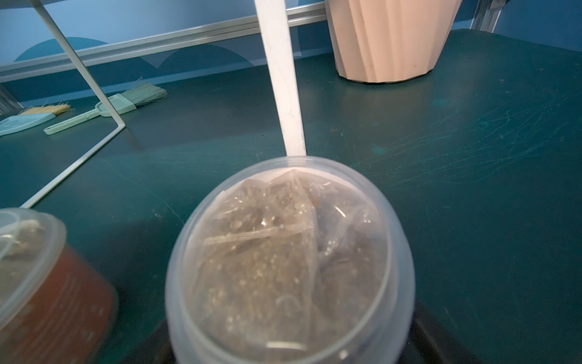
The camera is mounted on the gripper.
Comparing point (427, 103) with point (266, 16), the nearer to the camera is point (266, 16).
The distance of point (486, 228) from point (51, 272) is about 22.5 centimeters.
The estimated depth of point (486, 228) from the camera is 12.5 centimeters.
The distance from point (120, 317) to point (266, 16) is 17.1 centimeters.
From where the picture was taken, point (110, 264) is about 14.7 centimeters away.
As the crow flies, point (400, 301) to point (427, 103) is 25.1 centimeters.
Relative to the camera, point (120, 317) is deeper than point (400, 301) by 4.3 centimeters.
